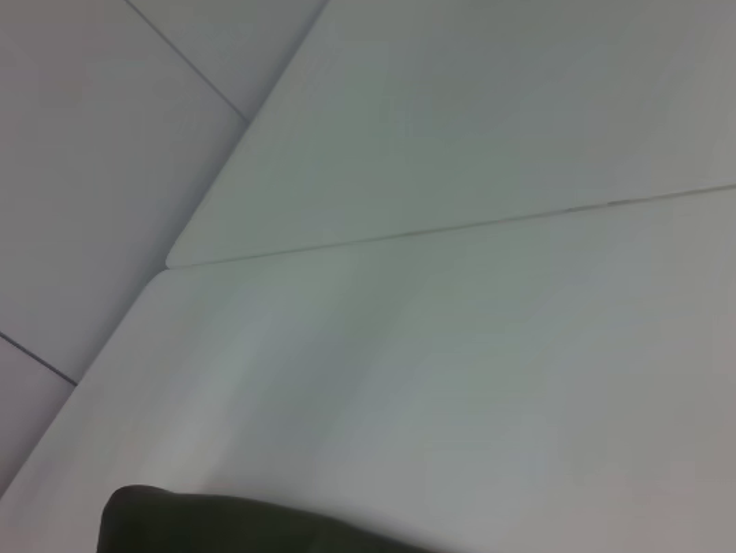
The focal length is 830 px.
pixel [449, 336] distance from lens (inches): 20.4
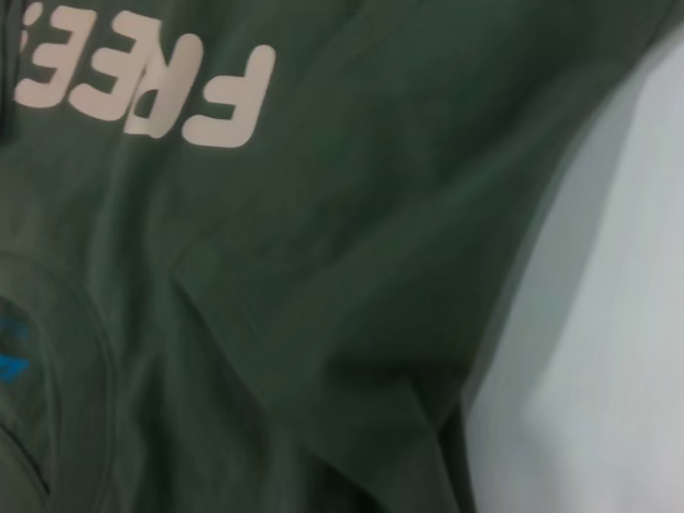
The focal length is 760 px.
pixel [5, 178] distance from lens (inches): 14.2
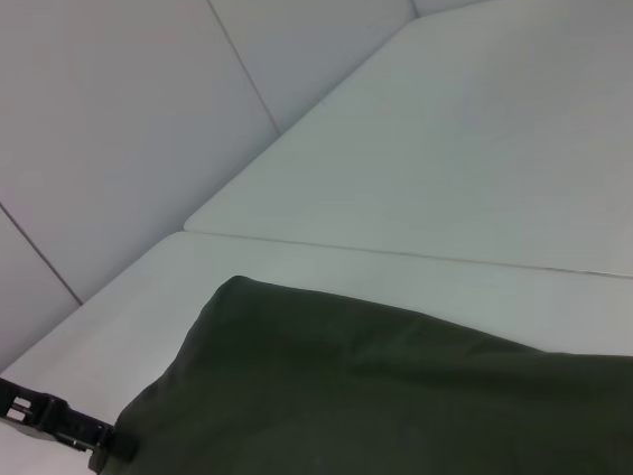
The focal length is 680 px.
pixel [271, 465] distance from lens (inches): 17.9
